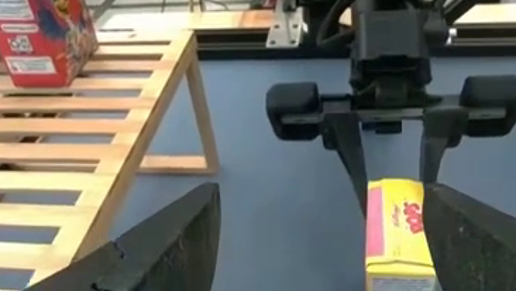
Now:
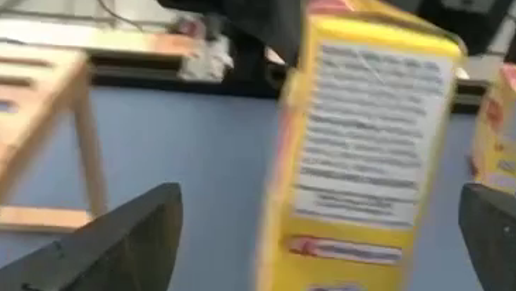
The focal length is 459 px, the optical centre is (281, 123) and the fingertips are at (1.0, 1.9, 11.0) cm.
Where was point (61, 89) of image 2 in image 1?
[180, 65]
